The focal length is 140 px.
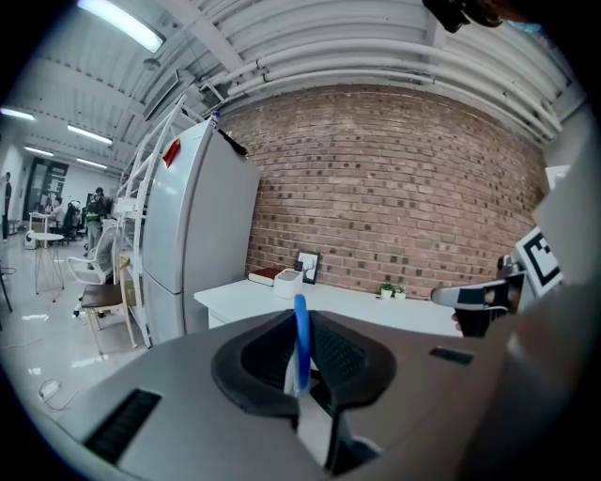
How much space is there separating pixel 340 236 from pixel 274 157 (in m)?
0.849

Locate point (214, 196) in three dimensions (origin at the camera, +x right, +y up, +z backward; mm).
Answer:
(-455, 231, -672)

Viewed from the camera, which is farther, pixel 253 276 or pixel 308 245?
pixel 308 245

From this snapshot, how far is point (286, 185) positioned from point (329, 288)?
79.2cm

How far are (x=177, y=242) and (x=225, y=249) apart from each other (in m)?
0.316

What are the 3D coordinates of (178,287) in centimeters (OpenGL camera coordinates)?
(-56.9, -22.1, -52.9)

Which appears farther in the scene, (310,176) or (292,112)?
(292,112)

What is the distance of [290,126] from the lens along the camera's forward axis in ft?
3.504

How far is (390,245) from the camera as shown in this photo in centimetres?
79.1

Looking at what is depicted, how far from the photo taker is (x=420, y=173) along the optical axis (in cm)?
73.9

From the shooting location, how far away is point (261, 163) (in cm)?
112.7

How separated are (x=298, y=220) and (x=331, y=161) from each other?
50.0cm

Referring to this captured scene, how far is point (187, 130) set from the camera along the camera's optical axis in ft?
1.773

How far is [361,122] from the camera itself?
0.876 meters

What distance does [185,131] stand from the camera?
545 millimetres

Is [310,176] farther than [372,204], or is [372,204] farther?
[310,176]

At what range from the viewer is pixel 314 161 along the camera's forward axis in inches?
38.46

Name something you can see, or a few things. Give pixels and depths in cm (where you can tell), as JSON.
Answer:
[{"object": "blue handle", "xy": [301, 340], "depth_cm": 9.8}, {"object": "container", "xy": [289, 281]}]
